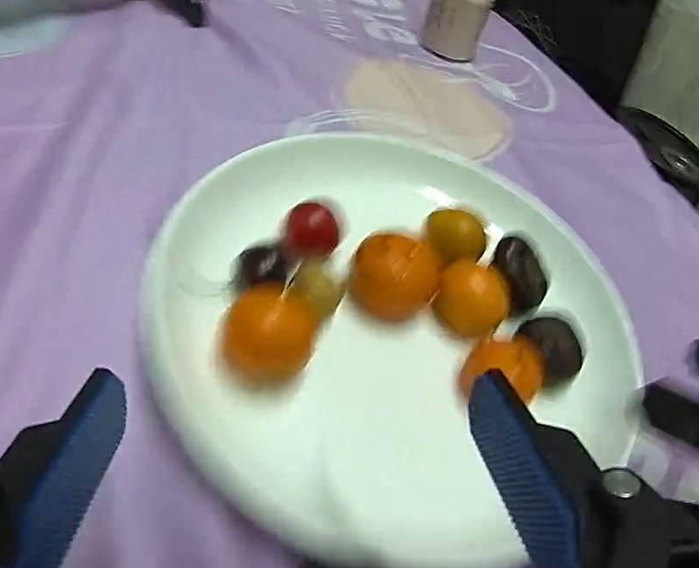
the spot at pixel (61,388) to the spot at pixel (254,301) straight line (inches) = 3.8
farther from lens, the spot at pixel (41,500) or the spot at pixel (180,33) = spot at pixel (180,33)
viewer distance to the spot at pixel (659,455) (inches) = 10.4
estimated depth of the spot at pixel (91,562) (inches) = 6.5
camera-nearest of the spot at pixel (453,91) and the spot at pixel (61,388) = spot at pixel (61,388)
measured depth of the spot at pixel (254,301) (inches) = 8.4
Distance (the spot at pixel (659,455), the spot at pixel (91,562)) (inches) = 11.6
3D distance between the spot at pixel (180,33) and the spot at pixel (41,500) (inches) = 18.8
